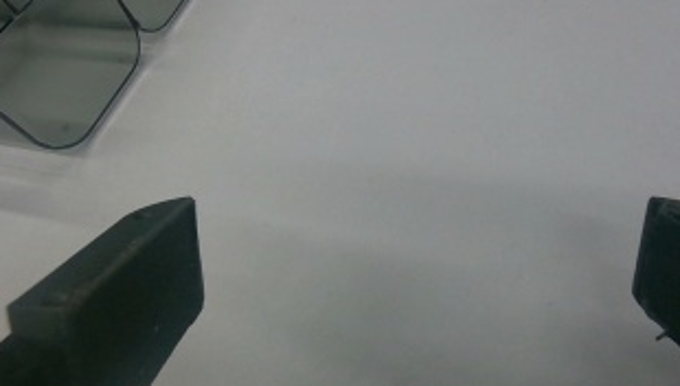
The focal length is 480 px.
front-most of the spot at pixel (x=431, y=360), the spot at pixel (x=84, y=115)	the spot at pixel (x=431, y=360)
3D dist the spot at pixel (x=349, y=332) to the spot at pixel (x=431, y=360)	0.021 meters
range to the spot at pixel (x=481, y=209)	0.131 meters
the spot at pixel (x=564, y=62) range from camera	0.152 meters
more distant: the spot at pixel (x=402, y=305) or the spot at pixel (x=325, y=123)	the spot at pixel (x=325, y=123)
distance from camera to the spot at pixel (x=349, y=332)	0.122 meters
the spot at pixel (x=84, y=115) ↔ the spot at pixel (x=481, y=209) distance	0.143 meters
